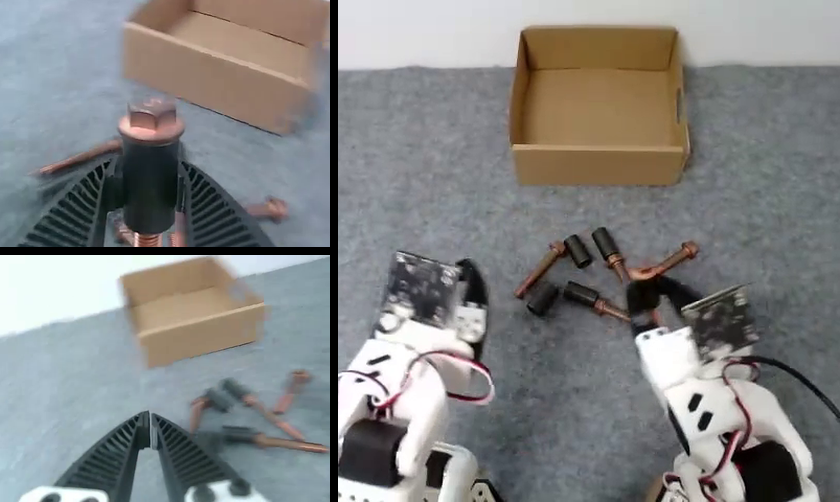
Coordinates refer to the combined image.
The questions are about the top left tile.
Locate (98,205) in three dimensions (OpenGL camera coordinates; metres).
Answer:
(-0.019, -0.024, -0.102)

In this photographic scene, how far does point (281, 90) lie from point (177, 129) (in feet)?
0.722

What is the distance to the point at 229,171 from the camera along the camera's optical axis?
0.309m

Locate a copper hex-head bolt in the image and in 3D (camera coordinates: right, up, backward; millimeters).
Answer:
(149, 120), at (-5, 1, -111)

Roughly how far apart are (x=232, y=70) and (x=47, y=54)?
21.5 centimetres

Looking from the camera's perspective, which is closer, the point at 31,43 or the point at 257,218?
the point at 257,218

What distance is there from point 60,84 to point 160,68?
10.6cm

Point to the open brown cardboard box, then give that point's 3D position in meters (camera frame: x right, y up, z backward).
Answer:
(216, 83), at (0.050, 0.039, -0.333)

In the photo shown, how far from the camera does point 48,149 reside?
1.010 feet

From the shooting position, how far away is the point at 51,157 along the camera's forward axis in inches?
11.93

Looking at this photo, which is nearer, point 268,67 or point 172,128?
point 172,128

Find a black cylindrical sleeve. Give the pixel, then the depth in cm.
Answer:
(148, 189), 12.0 cm

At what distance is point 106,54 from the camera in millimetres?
408

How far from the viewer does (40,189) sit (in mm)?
282

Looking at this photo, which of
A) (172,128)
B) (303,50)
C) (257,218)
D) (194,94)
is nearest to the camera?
(172,128)

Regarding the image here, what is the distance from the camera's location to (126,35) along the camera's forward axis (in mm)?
342

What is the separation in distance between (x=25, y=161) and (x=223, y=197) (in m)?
0.236

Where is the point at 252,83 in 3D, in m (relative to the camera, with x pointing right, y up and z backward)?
(0.080, 0.036, -0.316)

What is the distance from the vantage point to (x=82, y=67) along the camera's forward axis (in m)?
0.387

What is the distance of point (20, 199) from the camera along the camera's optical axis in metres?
0.275
